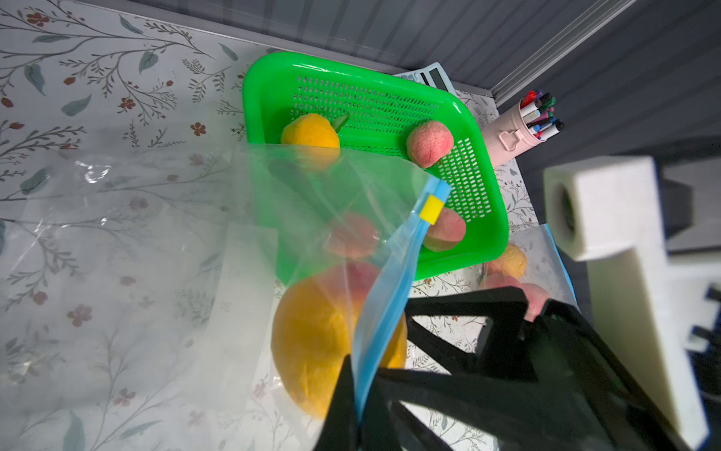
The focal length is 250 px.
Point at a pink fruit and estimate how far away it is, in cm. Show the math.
Location: (429, 143)
Edge pixels: (416, 127), (439, 158)
Apparent span = sqrt((439 - 416)^2 + (158 - 127)^2) = 39 px
Physical span: about 6.1 cm
Depth = focal length * physical span / apparent span = 250 * 6.1 / 39 = 39.1 cm
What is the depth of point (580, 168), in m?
0.077
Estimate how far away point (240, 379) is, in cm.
26.8
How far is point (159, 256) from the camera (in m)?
0.261
